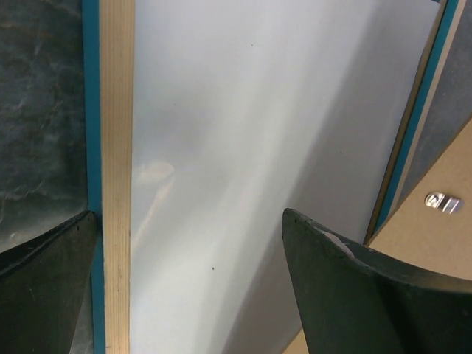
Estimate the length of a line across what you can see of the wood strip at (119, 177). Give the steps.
Actual size ≈ 1.4 cm
Edge pixels: (102, 177), (130, 177)
Size in the image = 130 - 102 = 28 px
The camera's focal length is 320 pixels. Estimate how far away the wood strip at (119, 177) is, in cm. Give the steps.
Distance = focal length × actual size / size in the image = 320 × 1.4 / 28 = 16.0 cm
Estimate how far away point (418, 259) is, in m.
0.173
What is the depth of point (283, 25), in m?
0.193
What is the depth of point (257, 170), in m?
0.225
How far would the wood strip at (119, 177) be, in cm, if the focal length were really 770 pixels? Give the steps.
Distance = focal length × actual size / size in the image = 770 × 1.4 / 28 = 38.5 cm
